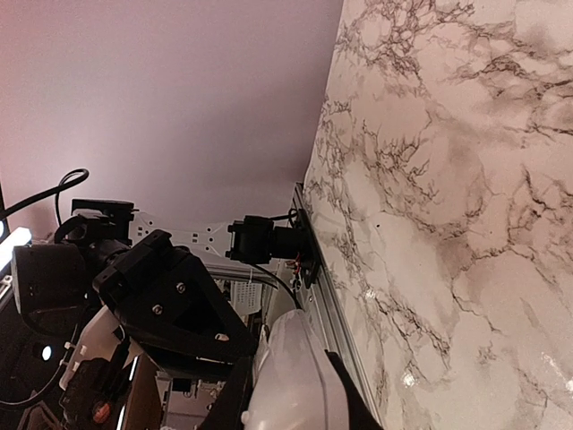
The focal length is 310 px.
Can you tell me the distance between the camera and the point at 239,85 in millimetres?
649

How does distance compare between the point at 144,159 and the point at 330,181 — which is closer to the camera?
the point at 330,181

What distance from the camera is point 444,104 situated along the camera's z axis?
22.1cm

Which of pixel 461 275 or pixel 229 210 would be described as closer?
pixel 461 275

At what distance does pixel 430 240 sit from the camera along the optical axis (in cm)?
22.8

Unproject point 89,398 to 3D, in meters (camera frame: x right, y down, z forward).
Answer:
(-0.113, 0.110, 0.136)

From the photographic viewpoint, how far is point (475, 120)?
0.183m

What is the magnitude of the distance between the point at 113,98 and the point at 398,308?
72.5 centimetres

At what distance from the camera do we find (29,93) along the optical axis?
1.922ft

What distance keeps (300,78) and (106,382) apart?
0.662 m

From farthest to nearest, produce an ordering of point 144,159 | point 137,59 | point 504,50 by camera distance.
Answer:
point 144,159
point 137,59
point 504,50

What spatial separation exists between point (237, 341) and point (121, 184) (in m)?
0.715

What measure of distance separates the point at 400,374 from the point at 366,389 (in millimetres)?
71

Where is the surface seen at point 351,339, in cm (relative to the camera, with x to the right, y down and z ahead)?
(8.6, 15.1, 34.3)

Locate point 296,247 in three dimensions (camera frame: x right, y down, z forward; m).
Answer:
(0.032, 0.065, 0.577)

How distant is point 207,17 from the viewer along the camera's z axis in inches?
22.67

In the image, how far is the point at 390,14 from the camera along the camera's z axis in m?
0.316

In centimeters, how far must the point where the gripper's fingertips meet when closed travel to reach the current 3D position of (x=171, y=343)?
9.0

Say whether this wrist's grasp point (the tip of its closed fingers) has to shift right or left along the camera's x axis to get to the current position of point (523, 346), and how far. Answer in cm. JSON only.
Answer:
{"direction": "right", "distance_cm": 13.0}

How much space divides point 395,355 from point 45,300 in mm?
296

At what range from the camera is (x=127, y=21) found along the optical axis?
0.552m

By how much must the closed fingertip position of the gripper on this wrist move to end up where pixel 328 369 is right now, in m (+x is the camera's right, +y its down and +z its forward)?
(0.012, -0.007, -0.014)

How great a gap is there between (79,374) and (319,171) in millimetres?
517

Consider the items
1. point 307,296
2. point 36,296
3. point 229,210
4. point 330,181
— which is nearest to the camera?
point 36,296

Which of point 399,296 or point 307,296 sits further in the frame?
point 307,296

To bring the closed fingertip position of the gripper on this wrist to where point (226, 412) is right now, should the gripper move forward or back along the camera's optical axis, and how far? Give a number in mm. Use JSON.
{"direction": "back", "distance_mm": 32}

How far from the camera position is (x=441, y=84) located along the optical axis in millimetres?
224
